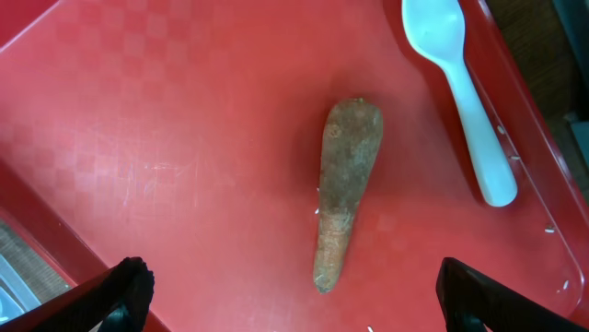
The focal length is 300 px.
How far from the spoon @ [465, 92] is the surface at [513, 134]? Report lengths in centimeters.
5.1 centimeters.
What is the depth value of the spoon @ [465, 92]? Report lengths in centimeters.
17.9 centimeters.
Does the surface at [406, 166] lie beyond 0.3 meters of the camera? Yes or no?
No.
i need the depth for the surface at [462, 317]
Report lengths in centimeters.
8.2 centimeters.
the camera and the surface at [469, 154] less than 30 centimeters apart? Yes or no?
Yes.
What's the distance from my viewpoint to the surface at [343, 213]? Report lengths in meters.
0.179 meters.
